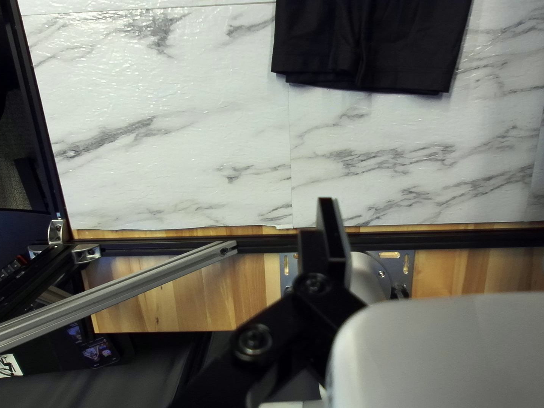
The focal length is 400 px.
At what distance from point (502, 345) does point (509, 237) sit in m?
0.532

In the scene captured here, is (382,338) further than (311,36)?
No

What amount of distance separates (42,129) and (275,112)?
29.9 centimetres

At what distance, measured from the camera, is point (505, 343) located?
0.069m

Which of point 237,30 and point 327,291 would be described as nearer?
point 327,291

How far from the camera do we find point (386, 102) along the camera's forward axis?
0.480 meters

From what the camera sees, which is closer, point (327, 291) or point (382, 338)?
point (382, 338)

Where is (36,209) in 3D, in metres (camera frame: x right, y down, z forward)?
(-0.866, 0.019, 1.482)

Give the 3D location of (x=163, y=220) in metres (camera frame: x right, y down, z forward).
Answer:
(-0.147, 0.022, 0.544)

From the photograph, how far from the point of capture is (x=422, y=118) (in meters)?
0.484

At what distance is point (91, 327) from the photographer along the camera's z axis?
24.32 inches

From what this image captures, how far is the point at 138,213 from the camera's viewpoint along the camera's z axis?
0.543m

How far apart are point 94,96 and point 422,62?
39.3 cm

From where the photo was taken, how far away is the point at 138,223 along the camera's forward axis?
54.8cm

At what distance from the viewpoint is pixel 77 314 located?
42.3 cm

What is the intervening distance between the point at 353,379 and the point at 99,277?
0.588 metres

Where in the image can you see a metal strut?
(102, 303)

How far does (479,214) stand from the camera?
1.710 feet
